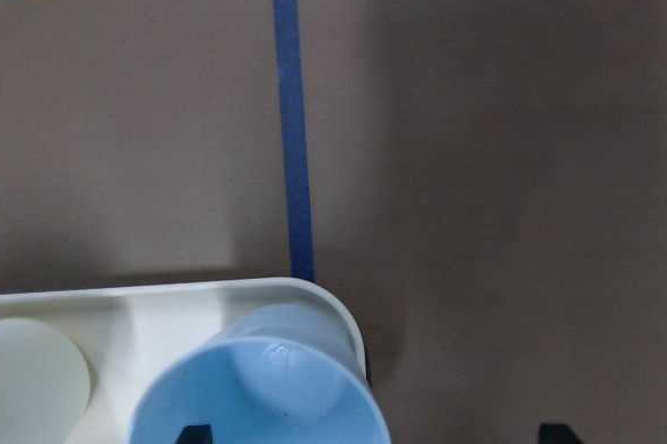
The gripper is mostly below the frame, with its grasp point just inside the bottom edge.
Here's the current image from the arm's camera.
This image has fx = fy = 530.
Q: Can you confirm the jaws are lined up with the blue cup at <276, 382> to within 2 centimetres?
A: no
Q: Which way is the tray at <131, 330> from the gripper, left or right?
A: left
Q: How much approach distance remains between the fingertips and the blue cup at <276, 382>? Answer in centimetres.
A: 7.3 centimetres
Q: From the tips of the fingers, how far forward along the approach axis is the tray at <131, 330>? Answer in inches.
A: 2.8 inches
